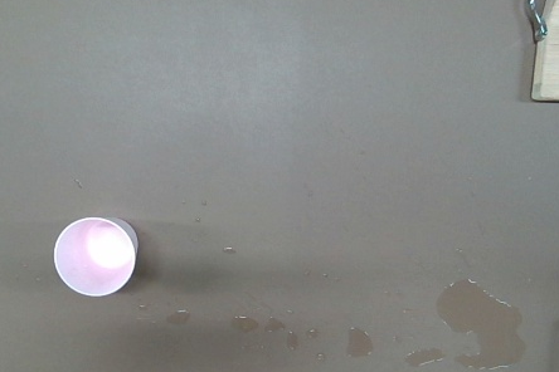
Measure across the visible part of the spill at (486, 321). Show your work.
True size: about 7.0 cm
Edge pixels: (460, 332), (518, 310)
Size in the image = sqrt((518 - 460)^2 + (332 - 310)^2) = 62 px
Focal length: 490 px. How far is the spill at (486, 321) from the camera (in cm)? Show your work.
Depth = focal length * true size / size in the image = 490 * 7.0 / 62 = 55.3 cm
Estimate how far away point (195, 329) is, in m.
0.555
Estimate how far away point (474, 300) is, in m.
0.550
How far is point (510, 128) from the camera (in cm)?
51.9
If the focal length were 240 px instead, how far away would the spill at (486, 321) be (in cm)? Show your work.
Depth = focal length * true size / size in the image = 240 * 7.0 / 62 = 27.1 cm
